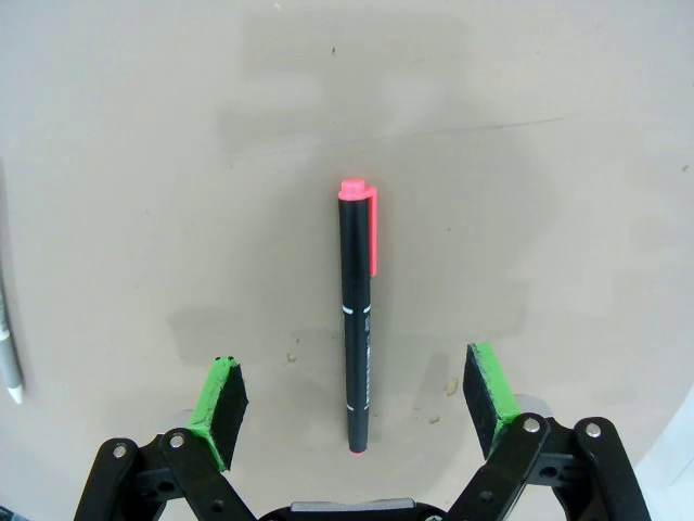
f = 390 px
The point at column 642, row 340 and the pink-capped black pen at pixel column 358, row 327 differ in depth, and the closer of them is the pink-capped black pen at pixel column 358, row 327.
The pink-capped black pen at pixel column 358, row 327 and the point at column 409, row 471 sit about 4.5 inches from each other.
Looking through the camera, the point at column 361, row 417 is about 6.8 inches away.
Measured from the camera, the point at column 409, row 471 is 8.1 inches away.
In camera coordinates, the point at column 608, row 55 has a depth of 4.6 inches.
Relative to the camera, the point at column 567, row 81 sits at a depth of 4.8 inches.
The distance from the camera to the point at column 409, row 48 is 4.6 inches.
